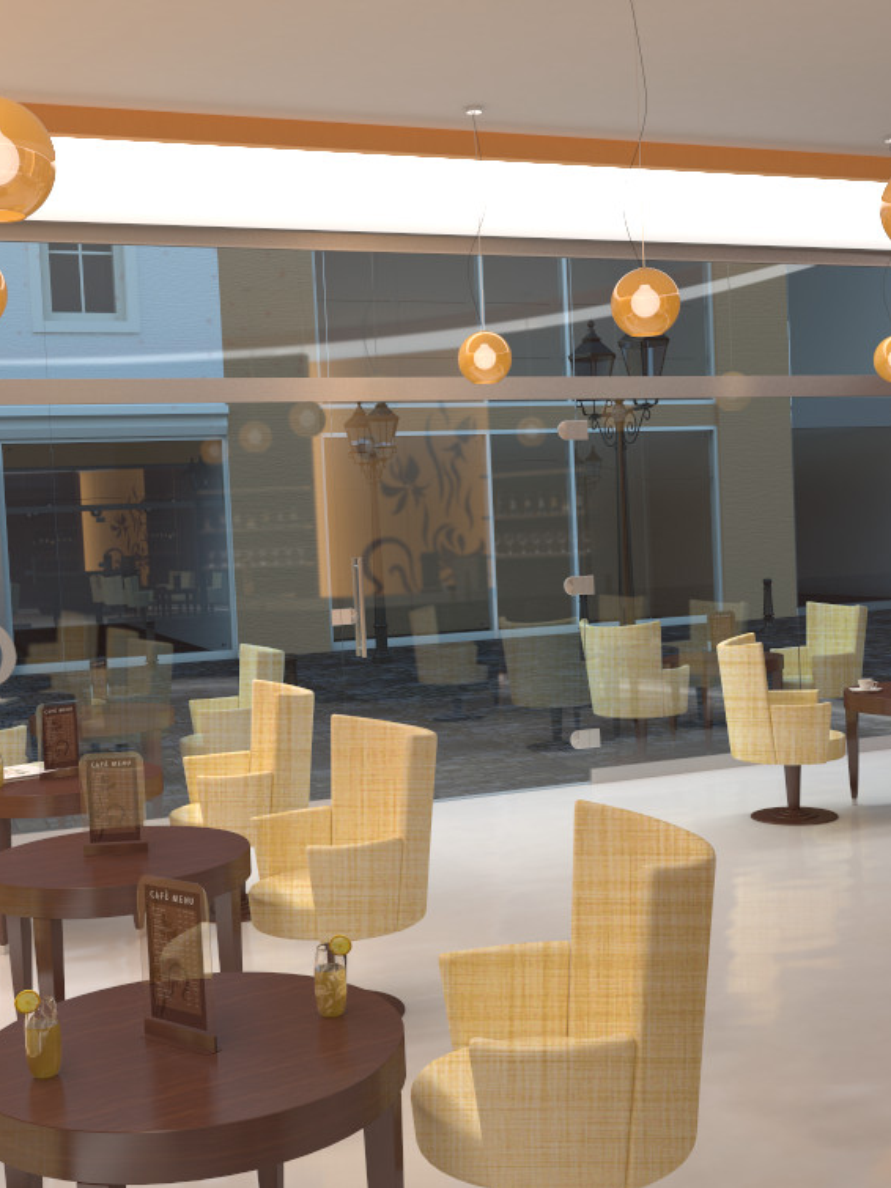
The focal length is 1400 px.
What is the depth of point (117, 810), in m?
4.57
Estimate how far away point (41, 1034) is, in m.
2.65
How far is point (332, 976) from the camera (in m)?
2.92
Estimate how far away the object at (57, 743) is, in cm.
618.3
